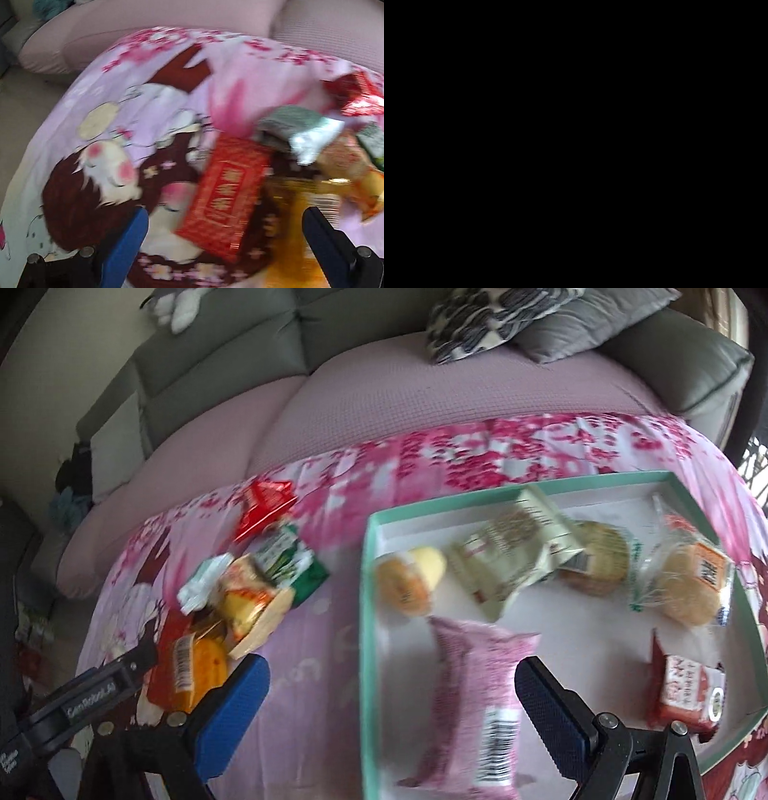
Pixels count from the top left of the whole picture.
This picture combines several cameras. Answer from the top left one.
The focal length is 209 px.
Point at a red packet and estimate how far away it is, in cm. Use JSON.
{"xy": [224, 194], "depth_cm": 18.4}
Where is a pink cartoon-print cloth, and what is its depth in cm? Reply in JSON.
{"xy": [105, 129], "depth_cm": 23.1}
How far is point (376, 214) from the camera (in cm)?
13.8
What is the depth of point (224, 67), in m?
0.27
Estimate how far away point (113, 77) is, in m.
0.28
